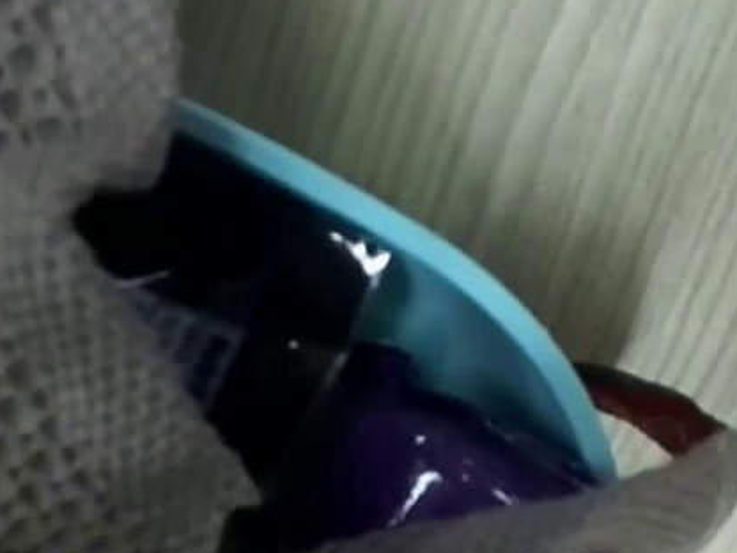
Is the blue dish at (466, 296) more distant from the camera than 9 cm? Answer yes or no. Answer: yes
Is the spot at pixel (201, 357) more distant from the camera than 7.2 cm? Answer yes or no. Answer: yes
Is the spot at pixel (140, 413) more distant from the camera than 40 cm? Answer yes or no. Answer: no
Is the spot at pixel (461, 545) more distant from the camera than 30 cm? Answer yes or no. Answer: no
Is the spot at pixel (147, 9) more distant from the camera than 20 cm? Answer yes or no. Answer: no
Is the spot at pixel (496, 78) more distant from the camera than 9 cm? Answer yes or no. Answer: yes
